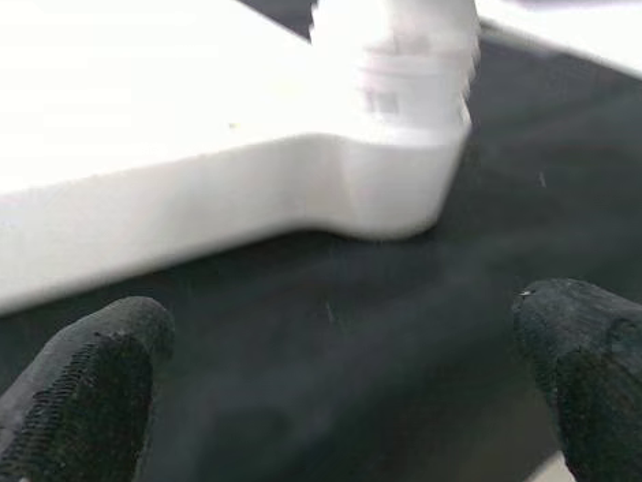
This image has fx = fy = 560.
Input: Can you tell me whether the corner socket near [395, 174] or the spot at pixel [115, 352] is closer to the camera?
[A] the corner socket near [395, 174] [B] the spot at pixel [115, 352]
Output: B
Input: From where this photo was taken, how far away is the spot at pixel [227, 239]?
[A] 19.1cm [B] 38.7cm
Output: A
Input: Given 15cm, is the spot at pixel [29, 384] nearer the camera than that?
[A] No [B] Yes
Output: B
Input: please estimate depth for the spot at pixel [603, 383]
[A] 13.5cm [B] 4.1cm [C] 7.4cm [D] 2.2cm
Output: C
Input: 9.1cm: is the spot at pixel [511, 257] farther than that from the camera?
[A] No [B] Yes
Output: B
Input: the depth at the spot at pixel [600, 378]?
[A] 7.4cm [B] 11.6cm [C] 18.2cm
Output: A
